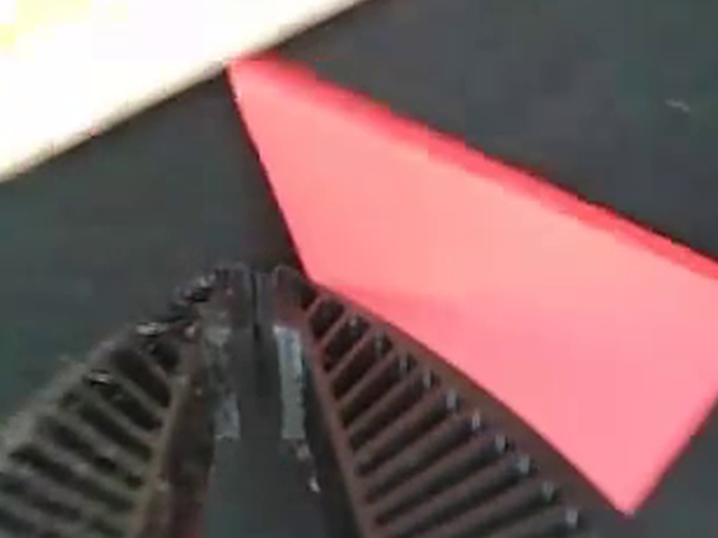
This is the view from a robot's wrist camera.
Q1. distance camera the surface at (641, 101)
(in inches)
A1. 4.8 inches

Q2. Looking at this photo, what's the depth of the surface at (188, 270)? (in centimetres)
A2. 12.5 centimetres

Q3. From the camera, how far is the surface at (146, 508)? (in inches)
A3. 3.7 inches

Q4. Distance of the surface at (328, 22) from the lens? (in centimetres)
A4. 11.3 centimetres

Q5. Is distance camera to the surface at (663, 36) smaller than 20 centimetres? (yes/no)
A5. yes

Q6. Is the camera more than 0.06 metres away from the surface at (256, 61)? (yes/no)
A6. yes

